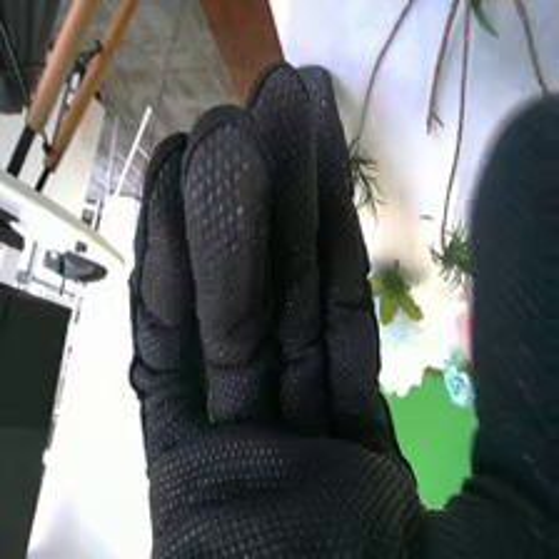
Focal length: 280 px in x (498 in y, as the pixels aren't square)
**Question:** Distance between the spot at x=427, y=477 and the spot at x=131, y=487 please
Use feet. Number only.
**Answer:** 8.2

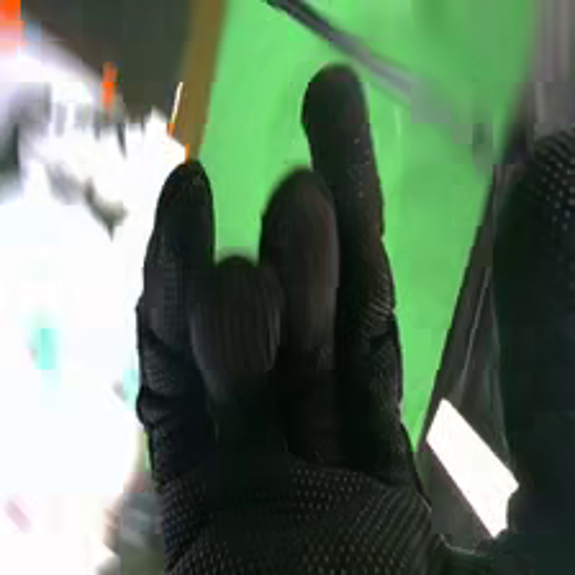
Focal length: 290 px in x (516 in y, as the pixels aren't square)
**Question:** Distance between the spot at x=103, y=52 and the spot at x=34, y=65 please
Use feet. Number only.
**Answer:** 0.2

